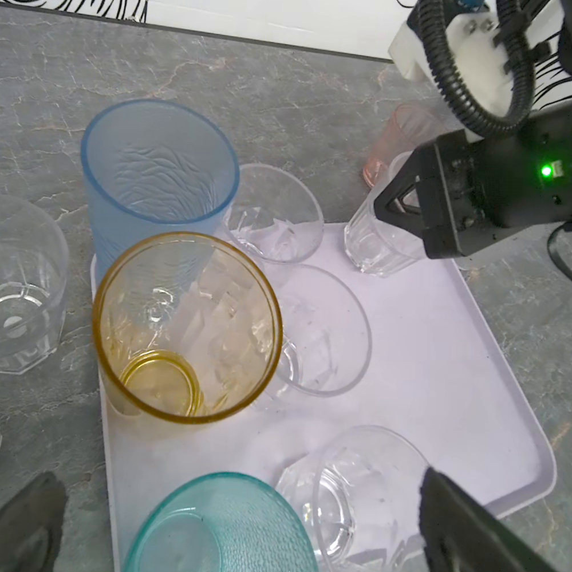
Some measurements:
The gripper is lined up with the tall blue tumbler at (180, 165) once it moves 4cm to the left and 3cm up.
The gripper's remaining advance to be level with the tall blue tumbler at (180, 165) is 18cm.
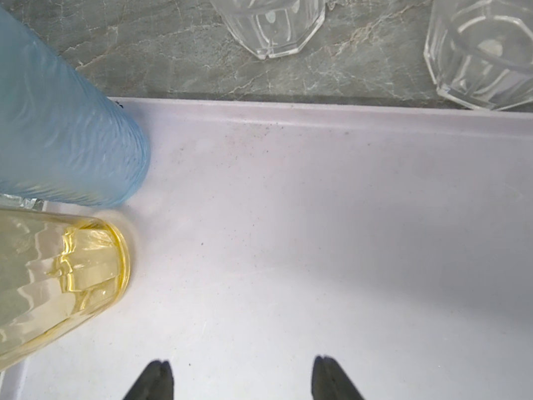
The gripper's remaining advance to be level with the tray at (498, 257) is 7cm.
